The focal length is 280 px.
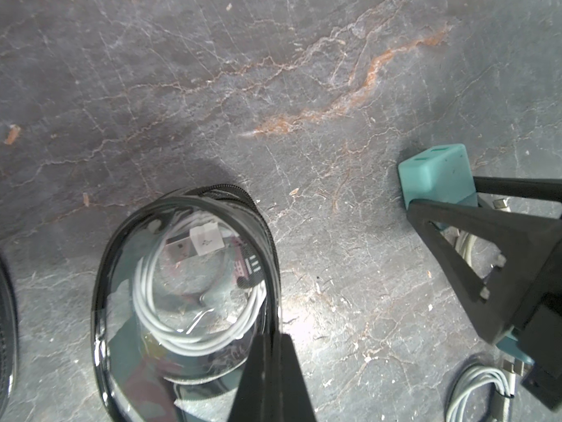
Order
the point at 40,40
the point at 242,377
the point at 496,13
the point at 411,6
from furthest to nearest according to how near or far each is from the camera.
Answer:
1. the point at 496,13
2. the point at 411,6
3. the point at 40,40
4. the point at 242,377

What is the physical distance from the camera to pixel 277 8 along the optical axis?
0.511 ft

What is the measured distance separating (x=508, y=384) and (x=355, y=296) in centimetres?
17.7

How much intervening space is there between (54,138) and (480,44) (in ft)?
0.978

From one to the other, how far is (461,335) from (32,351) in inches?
11.59

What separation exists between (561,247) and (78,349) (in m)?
0.223

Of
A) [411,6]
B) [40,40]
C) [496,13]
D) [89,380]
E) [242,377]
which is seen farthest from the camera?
[496,13]

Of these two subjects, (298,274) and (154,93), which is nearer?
(154,93)

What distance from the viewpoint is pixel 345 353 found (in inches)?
7.85

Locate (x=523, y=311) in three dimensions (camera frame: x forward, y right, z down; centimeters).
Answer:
(13.4, 11.0, 4.3)

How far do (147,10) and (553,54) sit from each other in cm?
34.2

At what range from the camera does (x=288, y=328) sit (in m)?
0.180

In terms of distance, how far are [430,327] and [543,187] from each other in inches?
4.76

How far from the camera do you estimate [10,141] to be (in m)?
0.117

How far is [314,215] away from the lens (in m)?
0.179

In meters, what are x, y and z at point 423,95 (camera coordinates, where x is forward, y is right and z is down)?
(0.204, 0.105, -0.080)

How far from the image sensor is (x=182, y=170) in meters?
0.146

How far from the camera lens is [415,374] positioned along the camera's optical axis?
0.227 m

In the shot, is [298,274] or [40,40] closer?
[40,40]

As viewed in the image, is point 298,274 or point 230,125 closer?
point 230,125

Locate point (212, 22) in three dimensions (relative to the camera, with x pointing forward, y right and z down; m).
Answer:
(0.143, -0.038, -0.096)

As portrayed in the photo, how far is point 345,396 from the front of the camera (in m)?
0.203

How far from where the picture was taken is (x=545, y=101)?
10.15 inches
